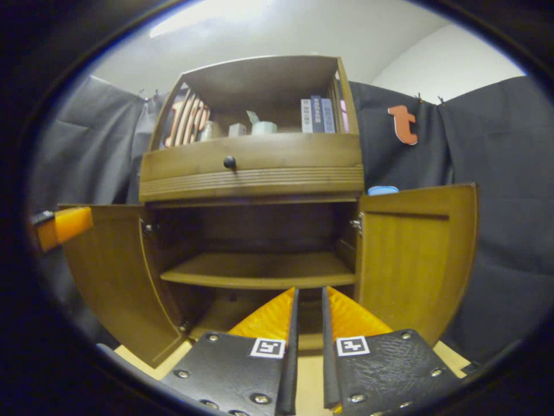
1. How far is point (288, 117) from me, looking through this camera, in cm?
75.9
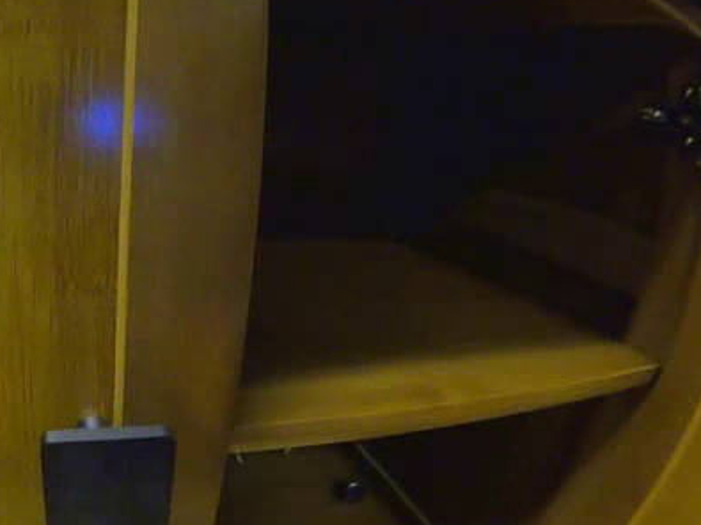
2. How far is point (336, 435) from me, looking through this camera, in cm?
18.2
